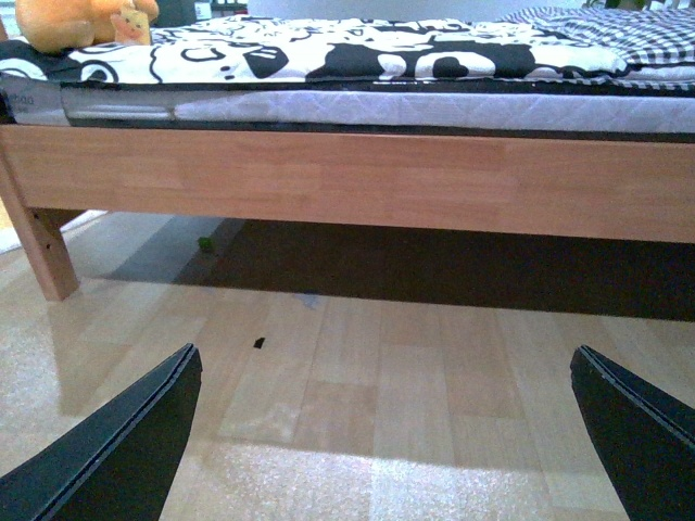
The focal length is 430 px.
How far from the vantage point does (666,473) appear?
75 mm

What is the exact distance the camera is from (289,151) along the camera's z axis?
773 mm

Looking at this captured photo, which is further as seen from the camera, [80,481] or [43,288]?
[43,288]

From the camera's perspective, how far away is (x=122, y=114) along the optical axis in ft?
2.606

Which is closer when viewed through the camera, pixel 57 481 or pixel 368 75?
pixel 57 481

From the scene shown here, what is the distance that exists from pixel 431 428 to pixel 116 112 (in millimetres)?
798

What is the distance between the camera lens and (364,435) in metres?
0.708

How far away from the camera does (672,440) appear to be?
7.3 centimetres

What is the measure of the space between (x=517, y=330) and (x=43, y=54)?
1.113 meters

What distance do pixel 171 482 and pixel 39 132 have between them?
96.0cm

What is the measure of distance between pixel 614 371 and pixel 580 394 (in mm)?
11

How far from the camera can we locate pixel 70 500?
0.200ft

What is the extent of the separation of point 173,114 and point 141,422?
82.0 cm

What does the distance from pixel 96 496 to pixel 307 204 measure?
2.514 feet

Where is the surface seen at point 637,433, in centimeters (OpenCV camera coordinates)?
(5.5, 3.2, 8.1)

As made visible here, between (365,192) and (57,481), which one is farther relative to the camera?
(365,192)

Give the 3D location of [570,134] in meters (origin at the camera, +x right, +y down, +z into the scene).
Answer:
(0.375, -0.222, 0.723)

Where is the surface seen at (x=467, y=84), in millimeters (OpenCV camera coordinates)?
(197, -299, 708)

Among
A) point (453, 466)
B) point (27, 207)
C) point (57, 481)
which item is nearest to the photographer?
point (57, 481)

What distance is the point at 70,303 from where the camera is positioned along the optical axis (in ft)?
3.338

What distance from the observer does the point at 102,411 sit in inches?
3.02

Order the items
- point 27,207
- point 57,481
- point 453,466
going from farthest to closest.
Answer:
point 27,207 > point 453,466 > point 57,481

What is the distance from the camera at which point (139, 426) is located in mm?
76
